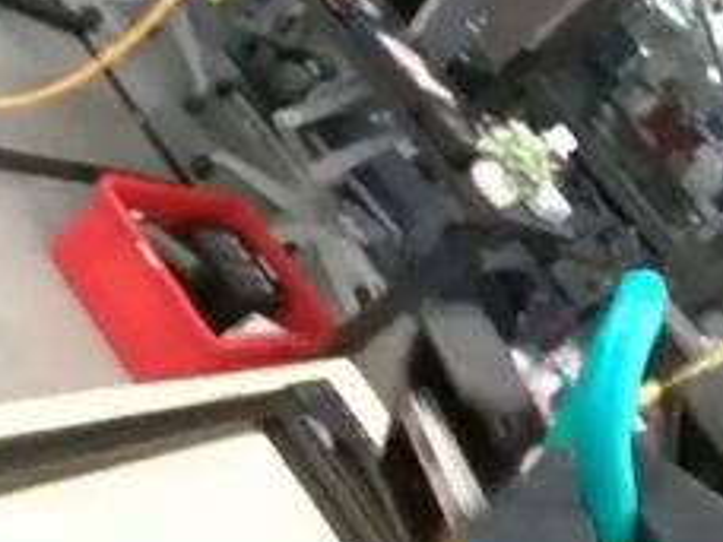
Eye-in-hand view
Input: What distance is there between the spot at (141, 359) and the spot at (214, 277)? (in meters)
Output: 0.3m
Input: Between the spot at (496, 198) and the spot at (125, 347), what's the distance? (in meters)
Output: 0.8m
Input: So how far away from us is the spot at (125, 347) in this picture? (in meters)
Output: 2.1m
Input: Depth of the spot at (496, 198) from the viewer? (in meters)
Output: 1.9m
